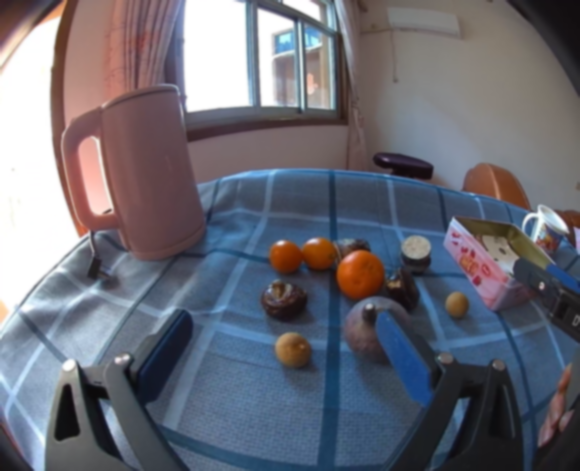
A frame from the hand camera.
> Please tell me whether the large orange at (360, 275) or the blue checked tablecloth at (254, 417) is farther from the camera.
large orange
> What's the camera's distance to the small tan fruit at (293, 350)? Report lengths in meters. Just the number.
0.144
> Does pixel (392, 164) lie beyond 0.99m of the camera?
Yes.
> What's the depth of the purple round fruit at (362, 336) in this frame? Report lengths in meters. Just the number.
0.136
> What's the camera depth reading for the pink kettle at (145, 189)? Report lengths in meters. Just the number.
0.235
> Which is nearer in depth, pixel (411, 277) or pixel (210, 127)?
pixel (411, 277)
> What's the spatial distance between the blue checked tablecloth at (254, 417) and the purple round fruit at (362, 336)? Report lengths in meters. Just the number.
0.093
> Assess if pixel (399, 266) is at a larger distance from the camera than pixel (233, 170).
No.
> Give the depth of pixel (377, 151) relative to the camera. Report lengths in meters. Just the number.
2.233
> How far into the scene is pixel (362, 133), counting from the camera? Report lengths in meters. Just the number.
2.054
